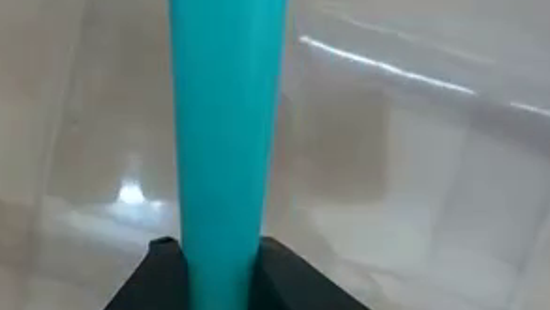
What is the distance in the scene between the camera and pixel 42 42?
16.9cm

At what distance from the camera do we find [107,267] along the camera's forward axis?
18.1cm

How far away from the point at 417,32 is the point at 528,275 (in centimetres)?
8.0

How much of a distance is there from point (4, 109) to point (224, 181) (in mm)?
113

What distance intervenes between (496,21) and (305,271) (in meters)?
0.12

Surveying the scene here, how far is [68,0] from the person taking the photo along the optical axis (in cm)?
16.8

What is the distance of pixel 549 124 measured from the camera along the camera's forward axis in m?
0.19

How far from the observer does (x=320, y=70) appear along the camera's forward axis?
0.587ft

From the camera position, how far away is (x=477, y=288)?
0.20m

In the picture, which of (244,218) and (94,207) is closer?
(244,218)

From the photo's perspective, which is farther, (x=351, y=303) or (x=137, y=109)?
(x=137, y=109)

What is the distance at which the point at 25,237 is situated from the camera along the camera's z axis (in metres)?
0.18

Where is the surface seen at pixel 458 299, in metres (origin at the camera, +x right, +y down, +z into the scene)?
(0.054, 0.044, 0.195)

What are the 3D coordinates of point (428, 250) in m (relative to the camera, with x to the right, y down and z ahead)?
(0.045, 0.029, 0.192)

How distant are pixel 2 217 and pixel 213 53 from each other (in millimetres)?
129

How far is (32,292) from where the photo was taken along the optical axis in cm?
18.1

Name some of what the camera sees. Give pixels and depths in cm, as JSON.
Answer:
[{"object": "teal-handled utensil", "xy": [228, 59], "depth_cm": 7.7}]

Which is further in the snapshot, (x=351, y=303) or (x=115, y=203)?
(x=115, y=203)
